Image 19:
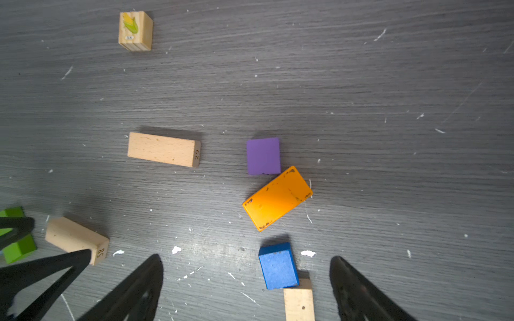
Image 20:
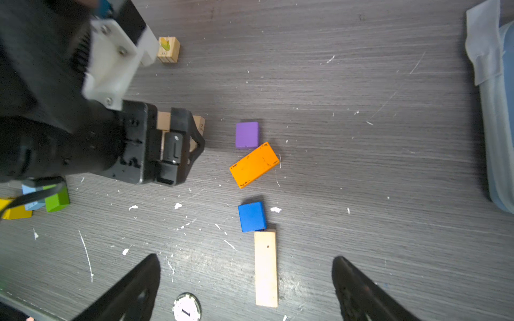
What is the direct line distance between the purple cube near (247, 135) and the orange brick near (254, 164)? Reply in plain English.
Somewhere around 0.036 m.
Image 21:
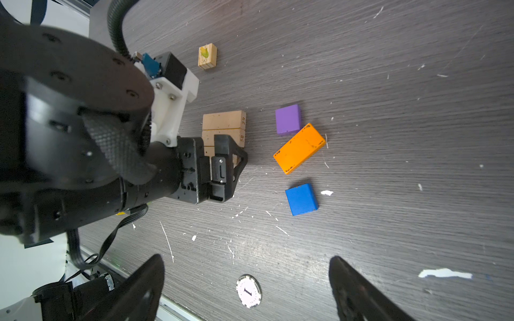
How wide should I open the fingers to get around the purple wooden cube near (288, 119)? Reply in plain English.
That'd be about 0.031 m.
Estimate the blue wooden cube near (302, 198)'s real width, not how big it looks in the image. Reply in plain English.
0.031 m or so.
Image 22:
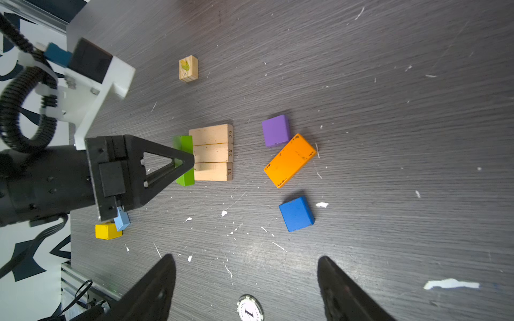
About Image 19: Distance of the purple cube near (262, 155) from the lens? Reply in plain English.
Estimated at 0.161 m.
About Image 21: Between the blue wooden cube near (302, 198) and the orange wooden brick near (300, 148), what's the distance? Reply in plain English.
Approximately 0.055 m.
